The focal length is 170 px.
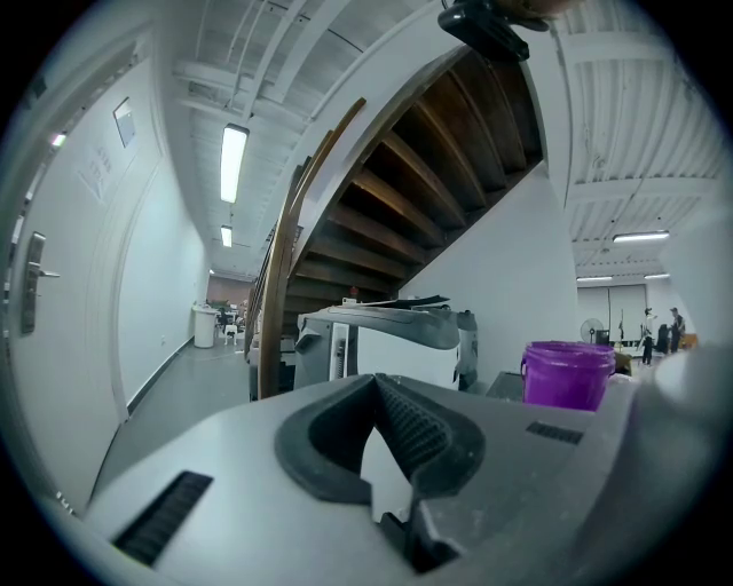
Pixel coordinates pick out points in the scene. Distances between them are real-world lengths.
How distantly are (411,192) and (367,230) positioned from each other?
425 millimetres

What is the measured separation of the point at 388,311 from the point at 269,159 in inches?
80.99

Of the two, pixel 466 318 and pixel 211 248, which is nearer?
pixel 466 318

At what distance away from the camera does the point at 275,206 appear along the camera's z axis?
213.4 cm

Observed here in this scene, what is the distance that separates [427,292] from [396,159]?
4.151 ft

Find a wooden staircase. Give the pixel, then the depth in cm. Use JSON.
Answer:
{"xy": [378, 173], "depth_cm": 96.9}

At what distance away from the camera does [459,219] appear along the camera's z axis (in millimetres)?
1373

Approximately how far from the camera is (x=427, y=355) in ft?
1.50

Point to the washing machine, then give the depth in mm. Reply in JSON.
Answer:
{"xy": [389, 338], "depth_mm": 488}

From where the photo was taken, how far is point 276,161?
147.9 centimetres

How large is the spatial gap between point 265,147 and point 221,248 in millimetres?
3847

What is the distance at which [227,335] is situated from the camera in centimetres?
321.1

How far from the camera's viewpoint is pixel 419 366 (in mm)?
456

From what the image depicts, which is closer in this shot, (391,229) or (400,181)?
(400,181)

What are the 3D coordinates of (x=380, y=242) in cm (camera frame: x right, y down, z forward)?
(9.0, -38.7, 133.1)

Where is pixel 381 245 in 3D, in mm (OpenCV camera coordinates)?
(105, -380, 1407)

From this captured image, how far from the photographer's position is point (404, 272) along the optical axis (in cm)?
187.6

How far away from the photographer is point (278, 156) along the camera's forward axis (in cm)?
141.1

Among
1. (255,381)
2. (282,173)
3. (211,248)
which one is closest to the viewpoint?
(255,381)
